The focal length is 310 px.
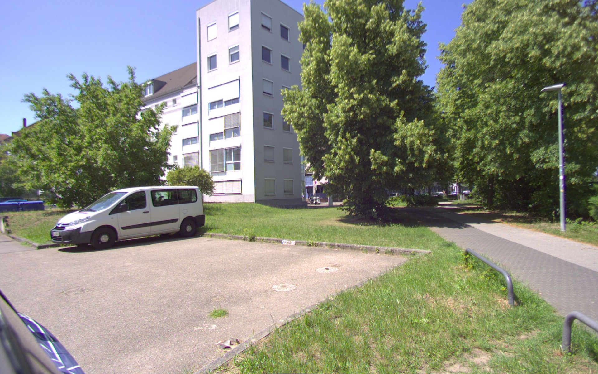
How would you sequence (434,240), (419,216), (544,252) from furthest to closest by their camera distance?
(419,216)
(434,240)
(544,252)

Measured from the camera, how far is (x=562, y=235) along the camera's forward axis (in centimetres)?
931

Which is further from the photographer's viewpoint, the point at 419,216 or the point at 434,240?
the point at 419,216

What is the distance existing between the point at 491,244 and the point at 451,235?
1.90m

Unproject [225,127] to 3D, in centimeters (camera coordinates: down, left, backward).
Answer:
(-553, 669, -3004)

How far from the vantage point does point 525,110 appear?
510 inches

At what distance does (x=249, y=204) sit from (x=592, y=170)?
20.2 m

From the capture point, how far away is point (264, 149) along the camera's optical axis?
29.1 meters

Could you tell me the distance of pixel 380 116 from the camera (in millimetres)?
12903

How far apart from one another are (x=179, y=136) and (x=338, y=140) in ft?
83.3

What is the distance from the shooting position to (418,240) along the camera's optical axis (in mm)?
8594

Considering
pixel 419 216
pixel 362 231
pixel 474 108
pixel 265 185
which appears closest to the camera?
pixel 362 231

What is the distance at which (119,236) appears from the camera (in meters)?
9.78

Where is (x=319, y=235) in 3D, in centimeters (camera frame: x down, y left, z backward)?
(148, -77, -962)

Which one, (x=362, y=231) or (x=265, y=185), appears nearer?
(x=362, y=231)

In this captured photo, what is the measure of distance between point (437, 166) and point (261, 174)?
17608 mm

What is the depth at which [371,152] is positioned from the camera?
43.3ft

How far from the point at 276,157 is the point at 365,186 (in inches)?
703

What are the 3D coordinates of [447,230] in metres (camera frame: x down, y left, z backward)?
(1.55, -5.50, -11.16)

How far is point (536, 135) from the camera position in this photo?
12.1 m

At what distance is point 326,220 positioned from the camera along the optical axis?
16.4 metres

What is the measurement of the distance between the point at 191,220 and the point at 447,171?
10.9 meters

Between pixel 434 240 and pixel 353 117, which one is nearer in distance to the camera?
pixel 434 240
